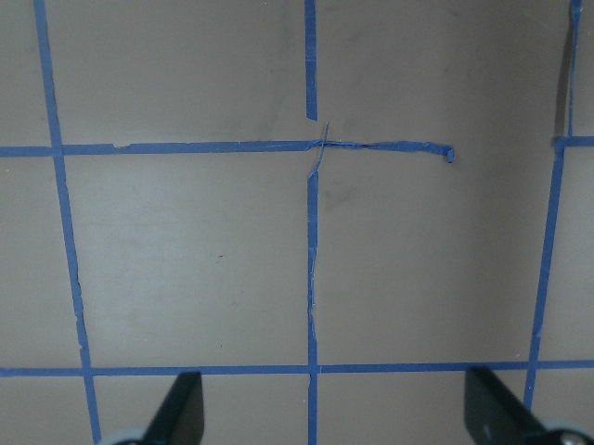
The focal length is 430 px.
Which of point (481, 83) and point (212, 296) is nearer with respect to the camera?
point (481, 83)

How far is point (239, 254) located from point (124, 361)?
0.576 feet

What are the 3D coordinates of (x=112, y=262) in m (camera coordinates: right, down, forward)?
(-0.189, 0.039, 0.438)

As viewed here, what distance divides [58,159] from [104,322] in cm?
17.2

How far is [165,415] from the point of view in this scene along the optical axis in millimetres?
116

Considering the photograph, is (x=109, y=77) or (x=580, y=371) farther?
(x=580, y=371)

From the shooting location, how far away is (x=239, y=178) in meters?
0.418

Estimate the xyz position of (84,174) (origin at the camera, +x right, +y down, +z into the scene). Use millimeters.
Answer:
(-206, -48, 417)

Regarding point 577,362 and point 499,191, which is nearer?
point 499,191

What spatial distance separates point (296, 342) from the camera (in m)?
0.459

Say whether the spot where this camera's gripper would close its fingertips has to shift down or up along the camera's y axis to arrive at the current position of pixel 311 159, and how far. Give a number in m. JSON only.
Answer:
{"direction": "up", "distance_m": 0.119}

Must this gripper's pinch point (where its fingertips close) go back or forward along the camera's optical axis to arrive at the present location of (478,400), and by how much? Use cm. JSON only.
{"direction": "back", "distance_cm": 2.6}

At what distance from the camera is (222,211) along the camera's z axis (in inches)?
16.76

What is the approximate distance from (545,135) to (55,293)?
20.16 inches

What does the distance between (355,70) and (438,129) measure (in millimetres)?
95

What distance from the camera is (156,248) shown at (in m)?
0.435

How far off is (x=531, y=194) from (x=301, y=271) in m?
0.239

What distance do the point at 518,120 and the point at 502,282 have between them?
0.162 meters

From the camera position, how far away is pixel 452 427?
0.485 meters

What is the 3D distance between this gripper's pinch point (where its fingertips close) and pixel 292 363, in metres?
0.319

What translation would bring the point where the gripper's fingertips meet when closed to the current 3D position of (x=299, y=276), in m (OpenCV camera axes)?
(-0.011, -0.004, 0.281)

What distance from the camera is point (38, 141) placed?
409mm

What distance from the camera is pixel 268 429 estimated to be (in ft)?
1.589

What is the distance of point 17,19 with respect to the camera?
0.383 metres

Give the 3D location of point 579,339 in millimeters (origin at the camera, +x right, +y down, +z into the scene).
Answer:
(301, 124, 460)
